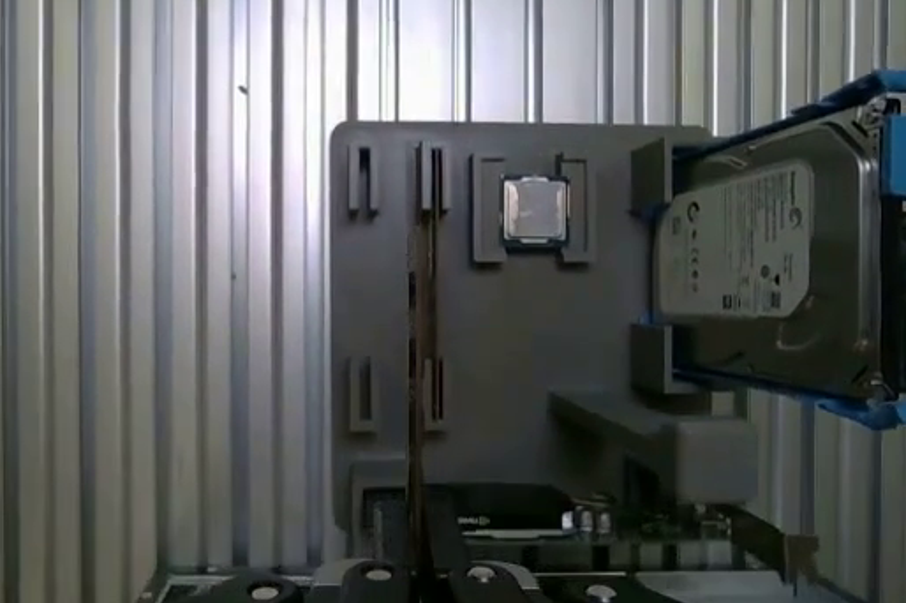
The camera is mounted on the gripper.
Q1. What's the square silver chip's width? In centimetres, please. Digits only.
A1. 3

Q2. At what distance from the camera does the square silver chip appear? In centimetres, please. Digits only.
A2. 36

